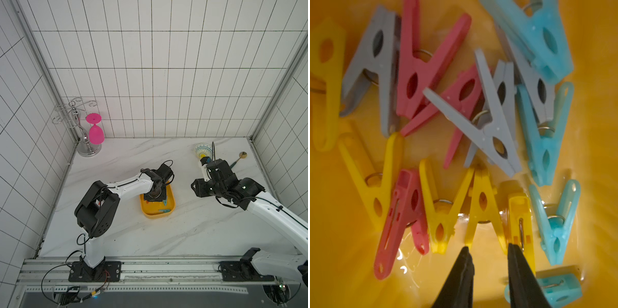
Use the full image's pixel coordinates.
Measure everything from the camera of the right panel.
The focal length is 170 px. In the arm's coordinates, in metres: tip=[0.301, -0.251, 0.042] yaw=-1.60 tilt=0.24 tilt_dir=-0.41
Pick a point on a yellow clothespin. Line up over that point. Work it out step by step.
Yellow clothespin: pixel (482, 210)
Spot straight below the gripper: (480, 225)
Error right in the image ≈ 0.000 m
Error up in the image ≈ 0.018 m
Image right, in the arm's axes = (cos(yaw), sin(yaw)) = (cos(-1.60), sin(-1.60)) = (-0.029, -1.000)
Image up, in the arm's axes = (-sin(yaw), cos(yaw)) = (1.000, -0.029)
Move = error right × image right + error up × image up = 0.000 × (-0.029, -1.000) + 0.018 × (1.000, -0.029) = (0.018, -0.001) m
New position = tip + move = (0.301, -0.251) + (0.018, -0.001) = (0.319, -0.252) m
Length of the move = √(0.018² + (-0.001)²) = 0.018 m
Lined up before moving (within 0.02 m)? 0.018 < 0.02, so yes
